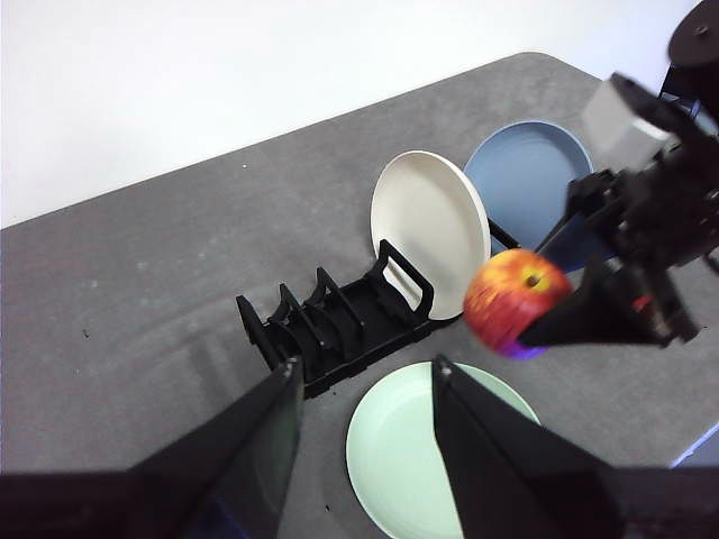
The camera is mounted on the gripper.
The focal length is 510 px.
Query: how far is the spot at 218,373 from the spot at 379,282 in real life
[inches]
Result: 8.9 inches
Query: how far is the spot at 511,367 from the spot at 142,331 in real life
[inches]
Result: 17.9 inches
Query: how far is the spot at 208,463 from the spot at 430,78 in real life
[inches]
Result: 42.6 inches
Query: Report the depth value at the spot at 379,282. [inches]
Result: 26.0 inches
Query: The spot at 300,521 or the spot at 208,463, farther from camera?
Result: the spot at 300,521
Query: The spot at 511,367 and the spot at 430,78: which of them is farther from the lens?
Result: the spot at 430,78
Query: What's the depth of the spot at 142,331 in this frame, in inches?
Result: 25.3 inches
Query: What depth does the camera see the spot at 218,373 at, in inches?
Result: 23.6 inches
